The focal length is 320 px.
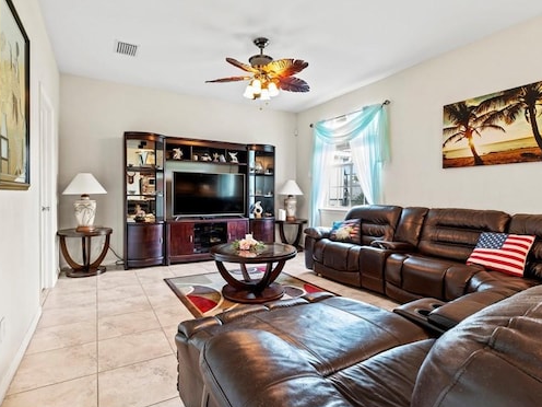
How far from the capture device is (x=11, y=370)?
6.14ft

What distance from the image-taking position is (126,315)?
285 centimetres

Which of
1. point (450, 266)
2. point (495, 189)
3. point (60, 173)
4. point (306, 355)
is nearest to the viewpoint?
point (306, 355)

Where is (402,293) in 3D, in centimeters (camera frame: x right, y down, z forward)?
(126, 86, 311)

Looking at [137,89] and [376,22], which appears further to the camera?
[137,89]

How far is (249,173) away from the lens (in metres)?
5.60

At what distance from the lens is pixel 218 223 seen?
17.1 feet

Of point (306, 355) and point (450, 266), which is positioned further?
point (450, 266)

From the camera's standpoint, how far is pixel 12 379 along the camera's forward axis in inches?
73.8

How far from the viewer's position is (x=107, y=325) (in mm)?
2640

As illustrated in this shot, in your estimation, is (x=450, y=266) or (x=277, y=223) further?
(x=277, y=223)

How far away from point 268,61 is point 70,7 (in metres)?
1.82

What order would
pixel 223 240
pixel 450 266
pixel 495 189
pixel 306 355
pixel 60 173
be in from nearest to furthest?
1. pixel 306 355
2. pixel 450 266
3. pixel 495 189
4. pixel 60 173
5. pixel 223 240

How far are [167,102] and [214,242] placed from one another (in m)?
2.40

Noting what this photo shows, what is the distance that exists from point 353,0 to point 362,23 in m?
0.41

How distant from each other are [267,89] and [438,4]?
1.66 m

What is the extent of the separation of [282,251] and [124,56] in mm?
2988

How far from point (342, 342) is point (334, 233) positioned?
286 cm

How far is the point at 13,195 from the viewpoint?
199cm

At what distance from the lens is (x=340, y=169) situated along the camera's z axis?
5.49 m

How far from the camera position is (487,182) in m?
3.38

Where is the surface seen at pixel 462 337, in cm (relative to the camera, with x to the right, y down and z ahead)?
(33, 23, 55)

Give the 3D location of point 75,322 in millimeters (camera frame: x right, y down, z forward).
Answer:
(-1658, 1004, 2691)
